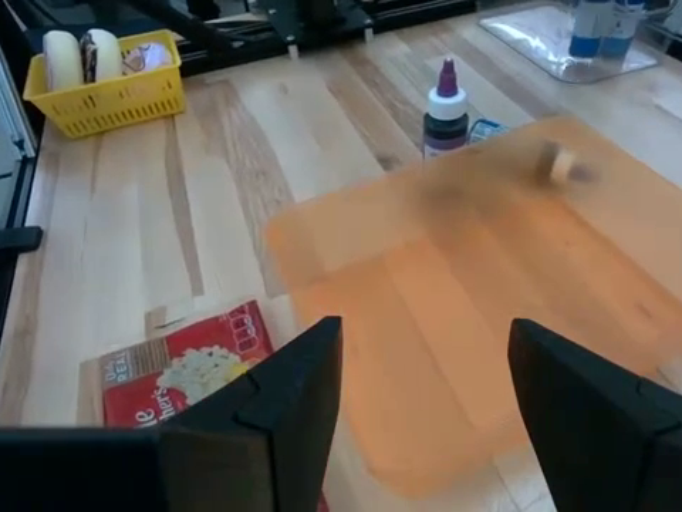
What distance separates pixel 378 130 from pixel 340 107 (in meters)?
0.07

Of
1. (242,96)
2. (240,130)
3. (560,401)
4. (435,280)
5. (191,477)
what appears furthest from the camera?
(242,96)

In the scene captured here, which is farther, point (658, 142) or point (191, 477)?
point (658, 142)

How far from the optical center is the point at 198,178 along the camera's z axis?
1.508 ft

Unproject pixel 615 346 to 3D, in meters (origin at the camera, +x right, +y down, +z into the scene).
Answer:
(0.178, 0.058, 0.281)

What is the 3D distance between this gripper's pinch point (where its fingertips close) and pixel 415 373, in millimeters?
190

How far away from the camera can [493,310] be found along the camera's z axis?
12.27 inches

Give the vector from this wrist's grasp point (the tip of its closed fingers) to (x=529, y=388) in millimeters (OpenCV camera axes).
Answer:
(17, 7, -19)

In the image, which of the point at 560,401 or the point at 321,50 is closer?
the point at 560,401

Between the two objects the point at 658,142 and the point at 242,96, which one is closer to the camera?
the point at 658,142

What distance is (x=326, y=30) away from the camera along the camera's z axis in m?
0.63

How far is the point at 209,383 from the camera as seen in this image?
0.29 m

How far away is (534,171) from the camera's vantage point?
1.236ft

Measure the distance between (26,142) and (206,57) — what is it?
23.1cm

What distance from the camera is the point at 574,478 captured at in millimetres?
73

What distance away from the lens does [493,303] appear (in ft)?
1.03

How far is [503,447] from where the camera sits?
249mm

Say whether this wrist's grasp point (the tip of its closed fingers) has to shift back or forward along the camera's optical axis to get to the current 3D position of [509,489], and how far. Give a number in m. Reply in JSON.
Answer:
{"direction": "forward", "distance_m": 0.127}

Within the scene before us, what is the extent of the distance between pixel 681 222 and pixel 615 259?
5.3cm

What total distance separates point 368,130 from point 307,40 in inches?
8.69

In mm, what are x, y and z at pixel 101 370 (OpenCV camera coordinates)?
(-159, 77, 321)

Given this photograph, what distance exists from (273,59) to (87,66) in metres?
0.23

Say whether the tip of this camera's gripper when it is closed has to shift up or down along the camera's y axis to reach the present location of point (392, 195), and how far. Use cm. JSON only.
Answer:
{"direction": "up", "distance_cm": 6.3}

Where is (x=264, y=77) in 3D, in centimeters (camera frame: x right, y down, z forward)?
(-9.5, -22.6, 59.4)

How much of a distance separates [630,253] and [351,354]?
0.733 ft

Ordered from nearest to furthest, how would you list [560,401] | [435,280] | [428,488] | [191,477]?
[191,477] → [560,401] → [428,488] → [435,280]

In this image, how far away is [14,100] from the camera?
0.52m
